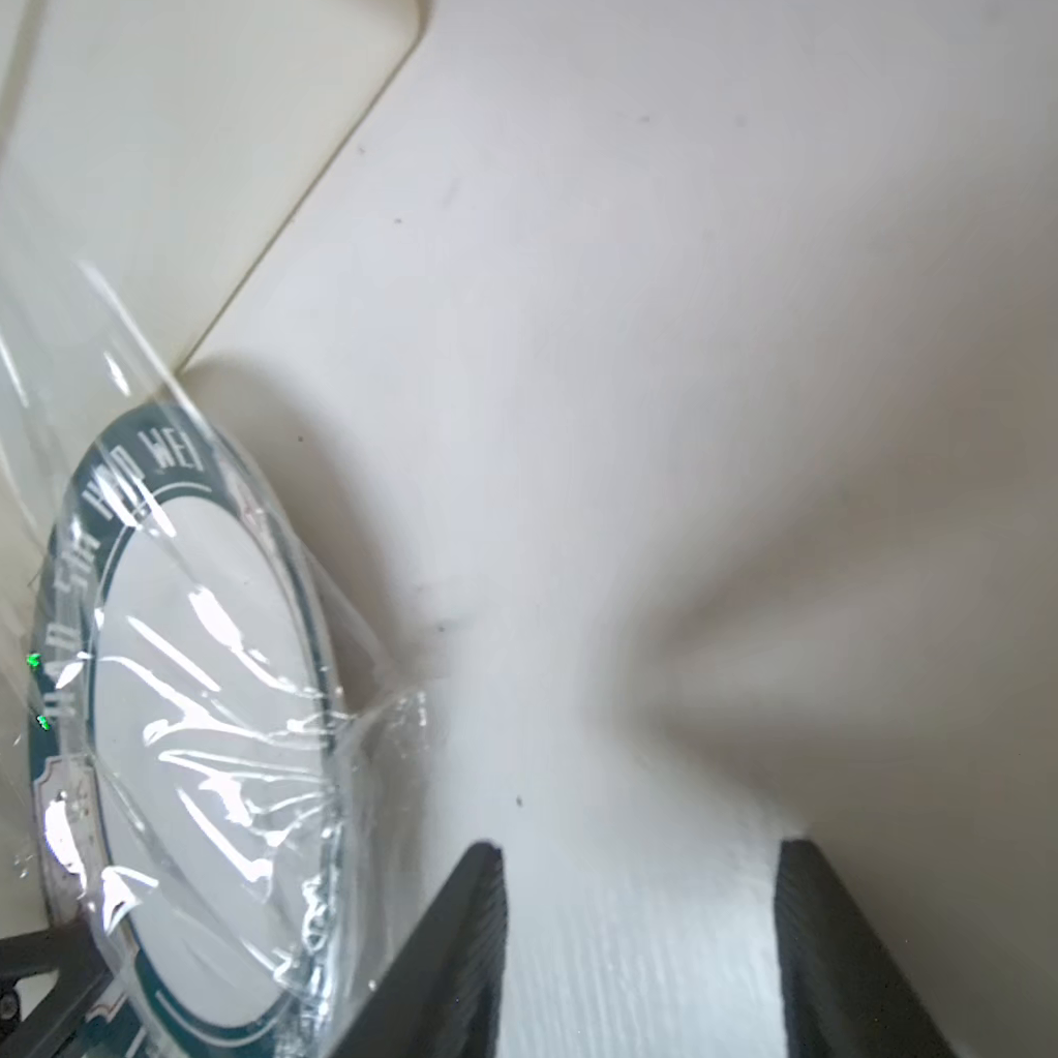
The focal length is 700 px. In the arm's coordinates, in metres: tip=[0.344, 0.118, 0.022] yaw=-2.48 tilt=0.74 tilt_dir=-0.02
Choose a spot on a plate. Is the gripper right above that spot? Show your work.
Plate: at (193, 653)
Spot straight below the gripper: (685, 841)
Error right in the picture ~ -0.146 m
Error up in the picture ~ 0.008 m
Picture right, in the arm's axes = (cos(yaw), sin(yaw)) = (cos(-2.48), sin(-2.48)) = (-0.789, -0.614)
Picture up, in the arm's axes = (-sin(yaw), cos(yaw)) = (0.614, -0.789)
Move = error right * picture right + error up * picture up = -0.146 * (-0.789, -0.614) + 0.008 * (0.614, -0.789) = (0.120, 0.083) m
Goal = tip + move = (0.344, 0.118) + (0.120, 0.083) = (0.464, 0.201) m
Length of the move = sqrt(0.120**2 + 0.083**2) = 0.146 m
Lined up (within 0.02 m)? 0.146 >= 0.02, so no
